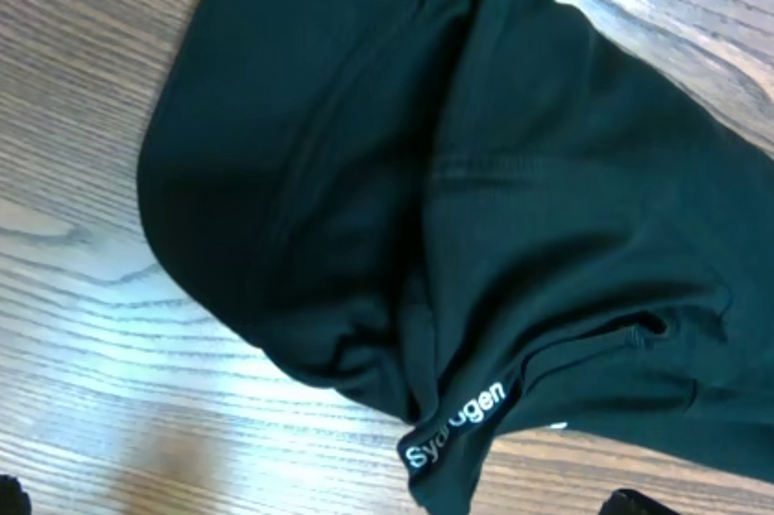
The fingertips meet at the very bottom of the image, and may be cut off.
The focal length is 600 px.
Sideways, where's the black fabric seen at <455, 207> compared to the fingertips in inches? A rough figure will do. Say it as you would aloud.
right by two inches
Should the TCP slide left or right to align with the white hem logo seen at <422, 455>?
right
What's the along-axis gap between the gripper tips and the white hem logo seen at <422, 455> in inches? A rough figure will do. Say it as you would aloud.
five inches
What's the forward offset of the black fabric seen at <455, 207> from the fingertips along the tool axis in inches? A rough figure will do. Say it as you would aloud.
six inches
